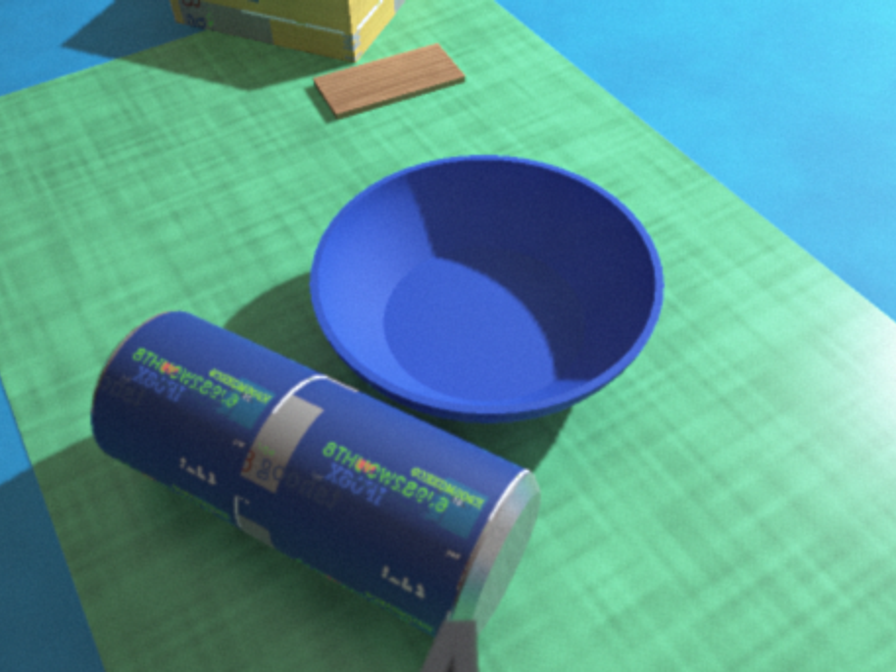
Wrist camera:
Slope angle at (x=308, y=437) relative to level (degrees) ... 9 deg
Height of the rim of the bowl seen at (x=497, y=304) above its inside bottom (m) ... 0.028 meters
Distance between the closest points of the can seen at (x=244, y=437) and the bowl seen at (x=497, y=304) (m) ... 0.006 meters
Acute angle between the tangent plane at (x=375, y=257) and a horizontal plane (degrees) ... 44 deg
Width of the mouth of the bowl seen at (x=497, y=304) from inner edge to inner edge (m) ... 0.119 meters
